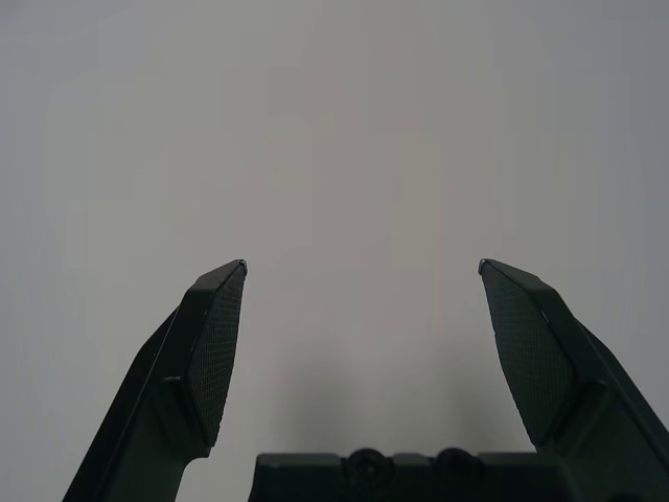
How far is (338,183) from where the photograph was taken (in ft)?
0.854

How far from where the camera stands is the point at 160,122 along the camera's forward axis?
0.267 metres

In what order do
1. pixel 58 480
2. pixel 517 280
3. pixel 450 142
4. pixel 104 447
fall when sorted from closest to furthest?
pixel 104 447
pixel 517 280
pixel 58 480
pixel 450 142

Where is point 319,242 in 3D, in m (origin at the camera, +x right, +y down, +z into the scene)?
(-0.006, -0.005, 0.249)

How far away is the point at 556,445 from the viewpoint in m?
0.087

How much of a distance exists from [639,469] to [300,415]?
0.176 metres

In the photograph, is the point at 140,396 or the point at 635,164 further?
the point at 635,164

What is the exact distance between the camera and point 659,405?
24.2 cm

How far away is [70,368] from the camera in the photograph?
219 mm

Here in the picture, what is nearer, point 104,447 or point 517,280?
point 104,447

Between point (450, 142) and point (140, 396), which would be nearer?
point (140, 396)

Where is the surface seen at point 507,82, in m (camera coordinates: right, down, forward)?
(0.131, -0.123, 0.299)

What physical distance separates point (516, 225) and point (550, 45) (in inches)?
5.93

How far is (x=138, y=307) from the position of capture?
0.232 meters

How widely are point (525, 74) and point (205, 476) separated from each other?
1.100 feet

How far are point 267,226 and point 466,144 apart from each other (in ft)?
0.488

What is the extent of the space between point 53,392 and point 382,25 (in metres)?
0.317

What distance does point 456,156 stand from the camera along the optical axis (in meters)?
0.280

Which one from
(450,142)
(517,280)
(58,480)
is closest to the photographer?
(517,280)

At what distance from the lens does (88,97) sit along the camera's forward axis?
0.866 feet

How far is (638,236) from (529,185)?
79 millimetres

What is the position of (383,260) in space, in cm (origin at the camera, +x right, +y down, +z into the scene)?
(3.3, 0.6, 24.8)

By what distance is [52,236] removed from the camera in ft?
0.775
